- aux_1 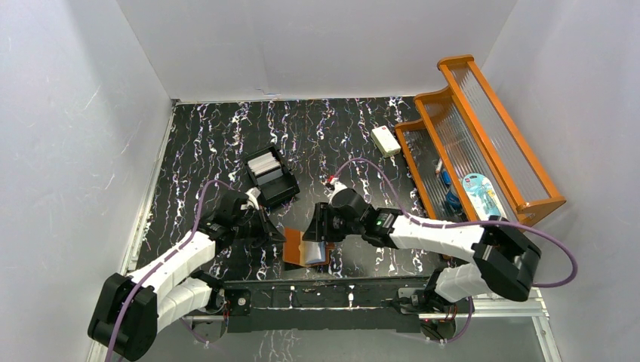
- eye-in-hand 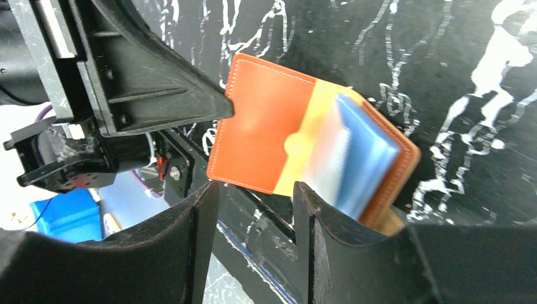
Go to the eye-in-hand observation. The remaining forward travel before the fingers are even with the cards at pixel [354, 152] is 2.4 cm.
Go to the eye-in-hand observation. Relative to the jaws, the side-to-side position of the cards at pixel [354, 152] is 6.0 cm to the right.
